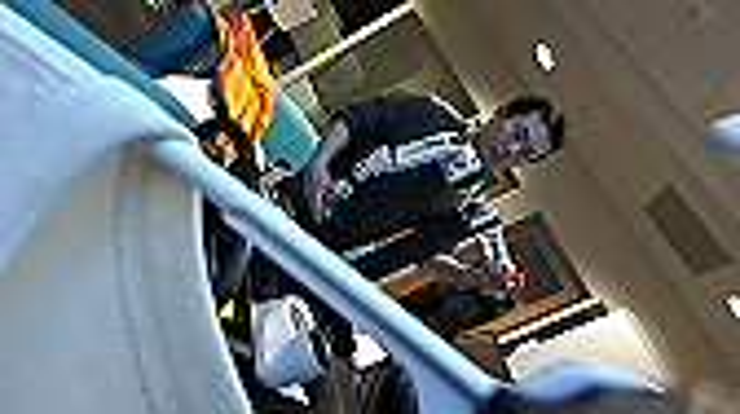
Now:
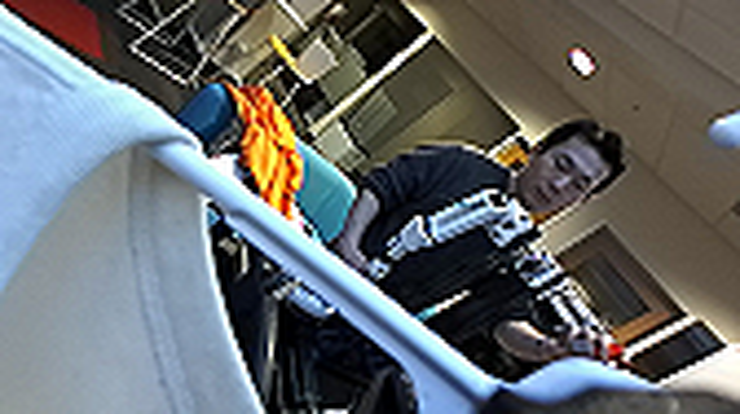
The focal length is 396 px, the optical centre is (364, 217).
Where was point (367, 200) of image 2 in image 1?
[340, 132]
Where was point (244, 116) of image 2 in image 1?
[223, 42]
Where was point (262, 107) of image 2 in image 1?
[241, 37]
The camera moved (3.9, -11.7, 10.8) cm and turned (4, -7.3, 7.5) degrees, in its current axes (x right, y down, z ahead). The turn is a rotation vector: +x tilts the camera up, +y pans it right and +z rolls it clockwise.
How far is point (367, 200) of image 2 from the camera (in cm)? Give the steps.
In image 1: (340, 132)
Lens distortion: small
With the camera's turn undone = (340, 132) rotated by (-4, 7.3, -7.5) degrees = (381, 161)
Parallax in y = 161 − 200 = -39 px
Pixels from centre = 161 − 217 = -56 px
Depth = (focal length × move down − pixels from centre × move ahead) ÷ parallax = (396 × (-11.7) − (-56) × 10.8) ÷ (-39) = (-4633.2 − (-604.8)) ÷ (-39) = -4028.4 ÷ (-39) = 103.3 cm
